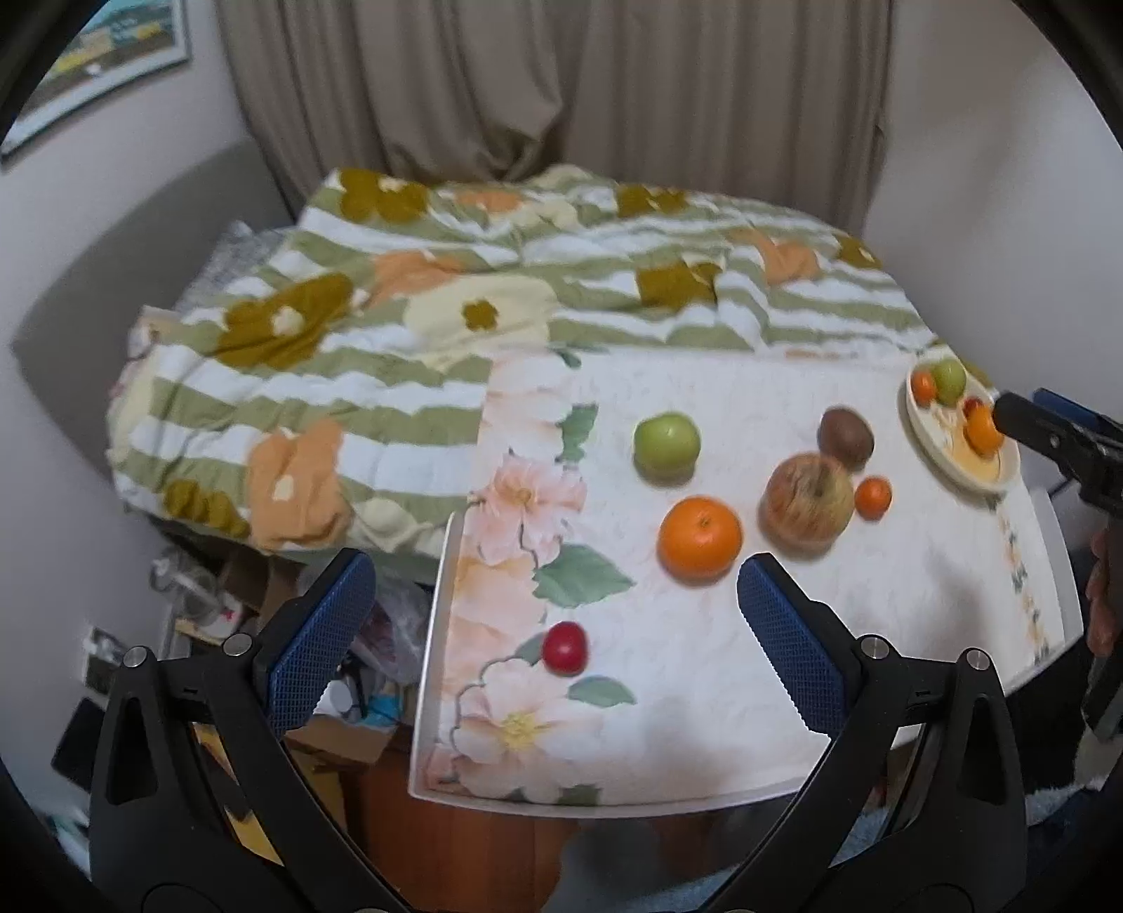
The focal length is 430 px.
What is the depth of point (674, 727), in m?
0.22
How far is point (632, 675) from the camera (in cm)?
24.9
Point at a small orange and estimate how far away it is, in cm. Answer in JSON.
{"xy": [875, 492], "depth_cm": 29.5}
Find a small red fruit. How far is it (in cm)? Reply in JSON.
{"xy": [563, 645], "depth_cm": 24.4}
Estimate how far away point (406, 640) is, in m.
0.72
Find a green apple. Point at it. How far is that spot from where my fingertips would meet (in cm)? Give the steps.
Where the fingertips would meet: pixel (559, 542), depth ≈ 13.1 cm
Green apple: pixel (668, 442), depth ≈ 31.6 cm
Ahead = object depth - fingertip depth = 31.6 - 13.1 = 18.5 cm
Right of the fingertips ≈ 8.1 cm
Down from the fingertips ≈ -2.5 cm
Straight-line distance = √(ahead² + right² + down²) = √(18.5² + 8.1² + (-2.5)²) = 20.3 cm
